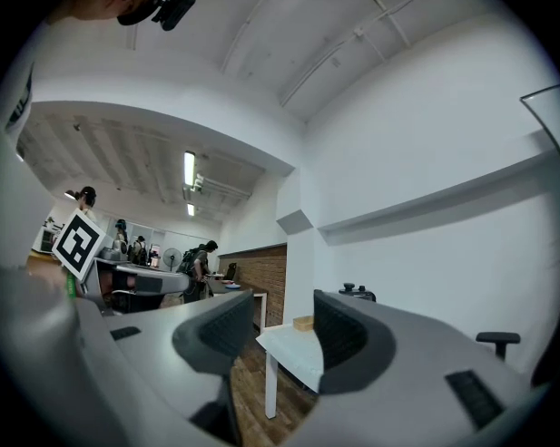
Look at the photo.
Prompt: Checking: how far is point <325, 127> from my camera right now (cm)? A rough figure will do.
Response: 135 centimetres or so.

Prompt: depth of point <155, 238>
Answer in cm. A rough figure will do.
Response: It's about 437 centimetres away.

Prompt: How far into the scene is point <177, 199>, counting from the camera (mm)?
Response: Somewhere near 4290 millimetres.

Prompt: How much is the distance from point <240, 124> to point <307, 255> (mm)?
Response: approx 1354 millimetres

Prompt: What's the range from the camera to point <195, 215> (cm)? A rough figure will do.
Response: I'd estimate 534 centimetres.

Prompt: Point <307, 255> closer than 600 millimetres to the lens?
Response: No

